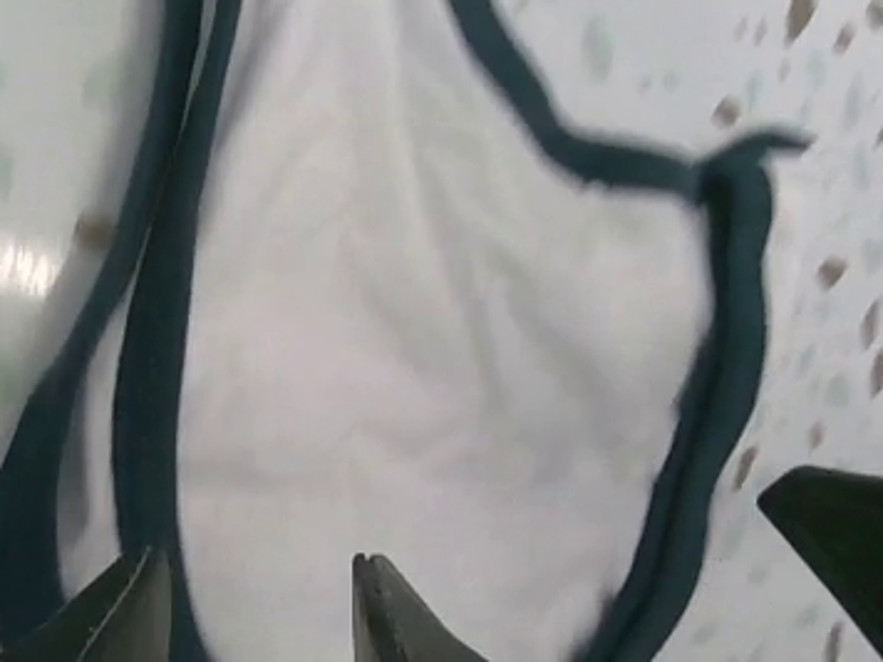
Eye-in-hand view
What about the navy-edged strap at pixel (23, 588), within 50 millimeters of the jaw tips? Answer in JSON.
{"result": false}
